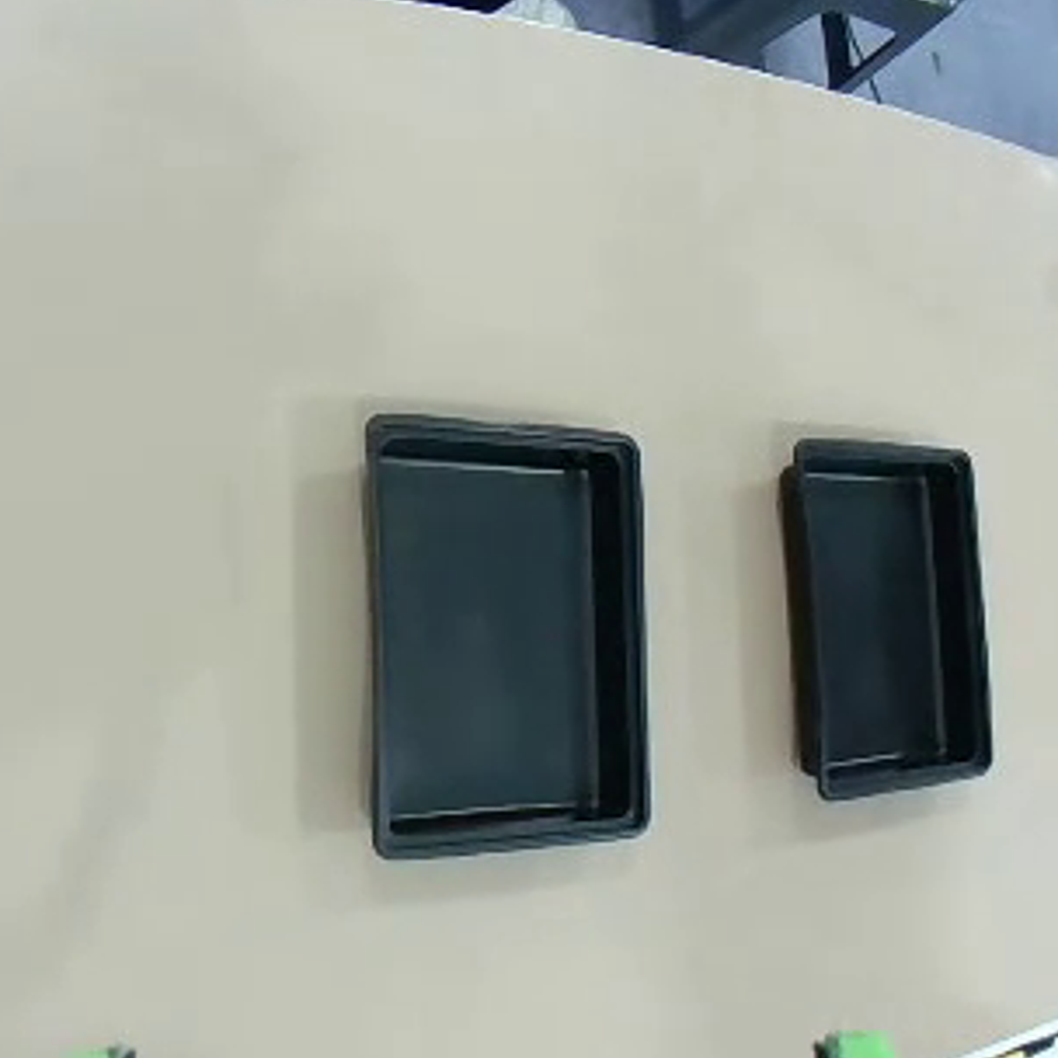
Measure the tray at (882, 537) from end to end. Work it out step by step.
True size: about 18.9 cm
Opposite edges: (874, 446), (898, 789)
Apparent size = sqrt((898 - 874)^2 + (789 - 446)^2) = 344 px
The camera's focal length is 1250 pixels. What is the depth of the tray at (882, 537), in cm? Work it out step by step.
Distance = focal length * true size / apparent size = 1250 * 18.9 / 344 = 68.7 cm
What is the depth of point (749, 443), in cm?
65.1
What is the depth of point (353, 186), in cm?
55.1
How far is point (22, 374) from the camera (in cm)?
48.7
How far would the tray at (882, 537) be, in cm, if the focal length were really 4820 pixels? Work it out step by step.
Distance = focal length * true size / apparent size = 4820 * 18.9 / 344 = 264.8 cm
